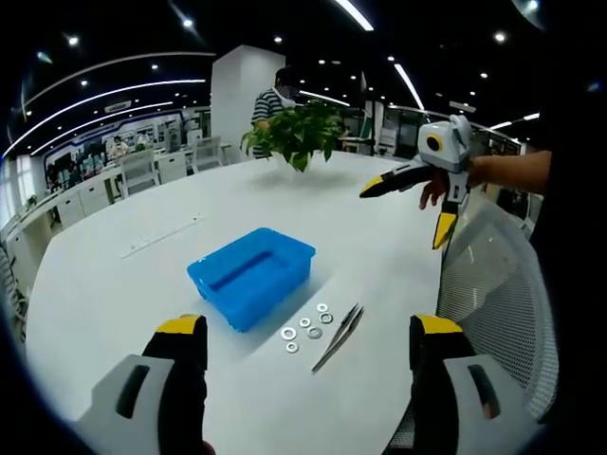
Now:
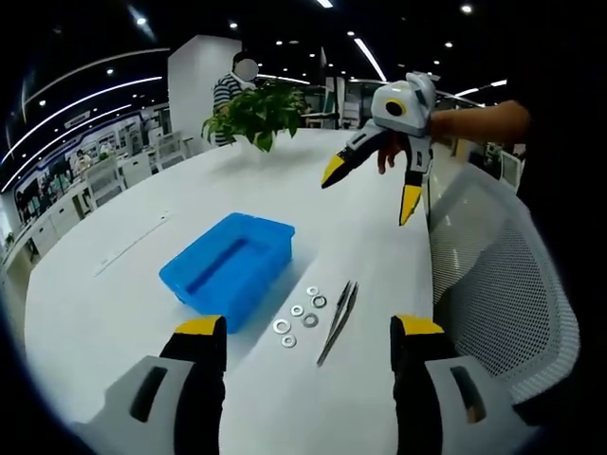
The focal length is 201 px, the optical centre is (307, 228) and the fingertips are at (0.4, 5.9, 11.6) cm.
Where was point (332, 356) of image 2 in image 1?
[328, 366]
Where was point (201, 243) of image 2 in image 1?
[230, 249]
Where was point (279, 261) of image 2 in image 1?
[297, 277]
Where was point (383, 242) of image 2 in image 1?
[397, 273]
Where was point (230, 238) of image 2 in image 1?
[257, 249]
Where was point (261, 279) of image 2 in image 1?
[278, 290]
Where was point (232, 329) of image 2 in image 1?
[245, 328]
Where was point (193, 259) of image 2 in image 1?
[220, 261]
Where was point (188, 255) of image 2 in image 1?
[216, 257]
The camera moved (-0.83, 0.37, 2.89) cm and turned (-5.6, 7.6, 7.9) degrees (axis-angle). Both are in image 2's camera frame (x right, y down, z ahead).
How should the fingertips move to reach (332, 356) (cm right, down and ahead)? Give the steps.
In image 1: (328, 366)
Lens distortion: too large to triangulate
Estimated depth ≈ 17.7 cm
Right of the camera ≈ 2.6 cm
Down from the camera ≈ 13.2 cm
Offset = (right, down, depth) - fingertips = (2.6, 13.2, 17.7) - (0.4, 5.9, 11.6) = (2.2, 7.3, 6.1) cm
Between the fingers? no
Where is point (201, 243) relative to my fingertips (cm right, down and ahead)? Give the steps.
In image 1: (230, 249)
Lens distortion: small
Without the rotation = (230, 249) rotated by (5.6, -7.6, -7.9) degrees = (201, 243)
Disparity in x = 201 - 201 = 0 px, too small to triangulate
Estimated depth ≈ 26.4 cm
Right of the camera ≈ -15.6 cm
Down from the camera ≈ 2.1 cm
Offset = (right, down, depth) - fingertips = (-15.6, 2.1, 26.4) - (0.4, 5.9, 11.6) = (-16.0, -3.8, 14.8) cm
Between the fingers? no
